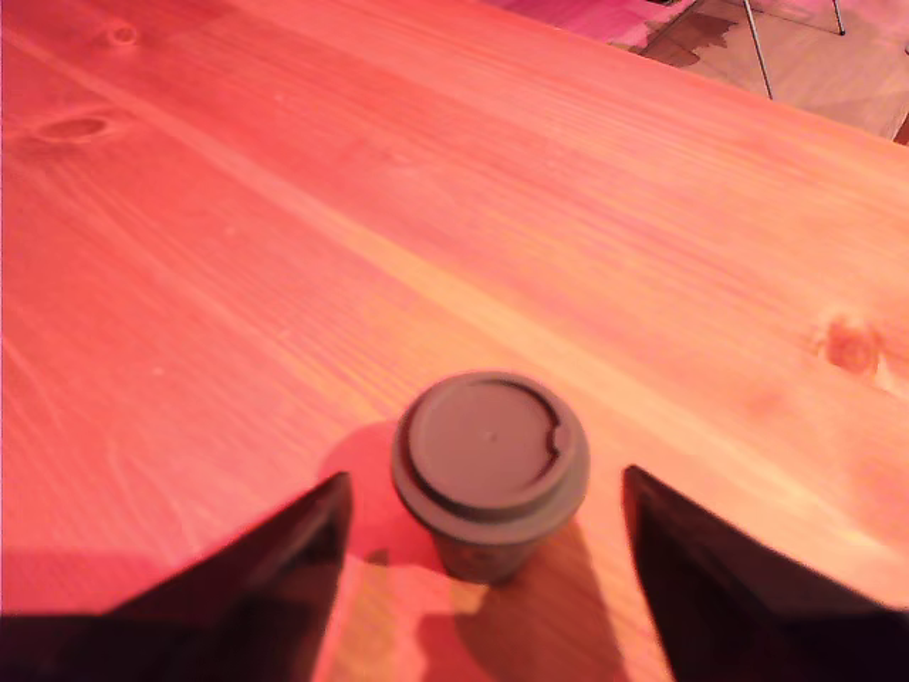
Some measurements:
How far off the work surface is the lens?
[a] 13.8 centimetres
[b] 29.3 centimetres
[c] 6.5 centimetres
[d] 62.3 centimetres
a
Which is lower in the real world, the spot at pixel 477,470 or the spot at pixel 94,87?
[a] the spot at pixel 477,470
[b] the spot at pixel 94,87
b
